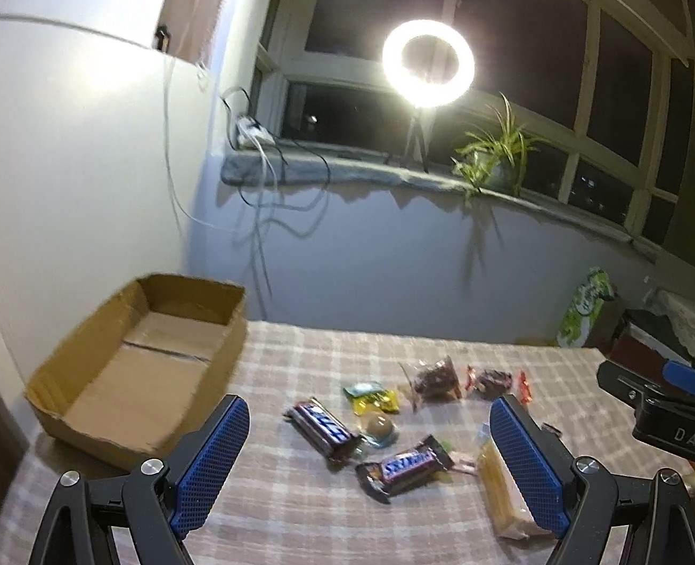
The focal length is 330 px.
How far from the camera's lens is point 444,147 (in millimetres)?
1423

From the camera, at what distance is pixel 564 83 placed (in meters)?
1.26

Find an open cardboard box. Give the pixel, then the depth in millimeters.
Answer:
[141,363], 324 millimeters

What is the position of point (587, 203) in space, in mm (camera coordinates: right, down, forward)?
(1428, -511, 1551)

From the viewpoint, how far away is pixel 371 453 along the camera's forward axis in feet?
0.92

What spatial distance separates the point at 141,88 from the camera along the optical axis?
34.9 centimetres

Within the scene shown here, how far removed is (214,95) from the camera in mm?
632

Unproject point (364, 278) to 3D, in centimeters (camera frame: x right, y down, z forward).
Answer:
(4.4, -1.1, 85.5)

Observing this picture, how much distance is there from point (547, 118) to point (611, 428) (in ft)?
5.45

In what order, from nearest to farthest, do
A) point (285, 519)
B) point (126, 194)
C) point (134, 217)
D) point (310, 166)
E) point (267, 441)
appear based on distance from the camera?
point (285, 519) < point (267, 441) < point (126, 194) < point (134, 217) < point (310, 166)

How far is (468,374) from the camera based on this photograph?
15.41 inches

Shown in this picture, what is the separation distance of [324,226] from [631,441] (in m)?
0.77

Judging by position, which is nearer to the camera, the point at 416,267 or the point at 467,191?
the point at 467,191

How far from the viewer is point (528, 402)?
13.20 inches

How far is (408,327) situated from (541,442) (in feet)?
2.83

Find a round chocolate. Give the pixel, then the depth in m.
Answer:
[378,424], 0.300 m

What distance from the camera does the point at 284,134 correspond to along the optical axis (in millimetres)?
1387

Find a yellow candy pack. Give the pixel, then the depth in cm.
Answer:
(372, 398), 34.0 cm

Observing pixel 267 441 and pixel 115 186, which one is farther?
pixel 115 186

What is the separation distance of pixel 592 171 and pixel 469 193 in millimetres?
1434
